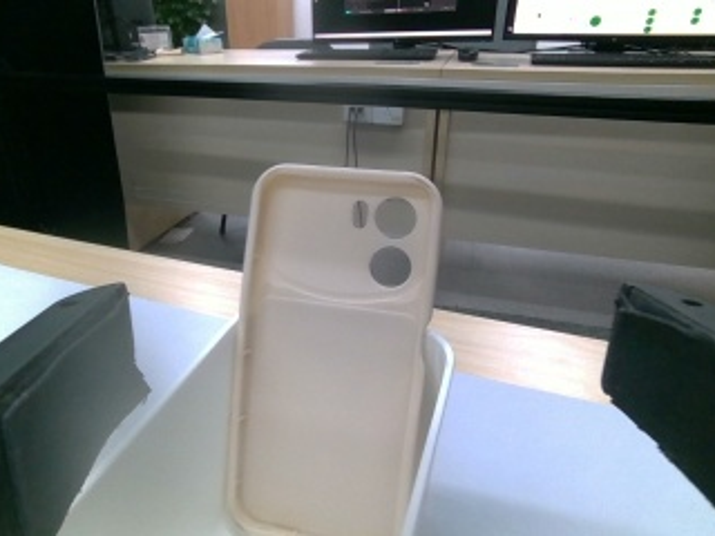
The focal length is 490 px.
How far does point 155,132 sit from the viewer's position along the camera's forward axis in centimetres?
159.5

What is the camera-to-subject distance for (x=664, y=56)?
1.279 m

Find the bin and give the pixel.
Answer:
(436, 378)

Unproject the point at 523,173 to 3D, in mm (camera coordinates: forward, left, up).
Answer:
(1344, -447, 257)

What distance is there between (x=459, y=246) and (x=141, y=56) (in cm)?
126.4

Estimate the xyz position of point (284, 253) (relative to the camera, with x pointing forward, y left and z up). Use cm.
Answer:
(21.8, 3.3, 0.6)

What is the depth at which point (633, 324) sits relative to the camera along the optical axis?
0.087 metres

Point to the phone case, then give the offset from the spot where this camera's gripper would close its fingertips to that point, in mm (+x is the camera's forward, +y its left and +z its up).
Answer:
[336, 358], offset (103, 10, -34)

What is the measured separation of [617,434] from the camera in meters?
0.285

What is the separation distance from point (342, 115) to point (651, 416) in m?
1.390

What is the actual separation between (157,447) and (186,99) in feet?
5.067

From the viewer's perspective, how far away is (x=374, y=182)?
20.9 cm

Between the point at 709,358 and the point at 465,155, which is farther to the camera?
the point at 465,155

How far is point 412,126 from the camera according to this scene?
4.463 feet

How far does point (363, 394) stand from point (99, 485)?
109 millimetres

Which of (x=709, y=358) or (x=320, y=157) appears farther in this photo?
(x=320, y=157)

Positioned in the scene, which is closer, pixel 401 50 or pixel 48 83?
pixel 48 83

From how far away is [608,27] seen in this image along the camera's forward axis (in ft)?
4.524

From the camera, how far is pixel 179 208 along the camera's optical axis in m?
1.714
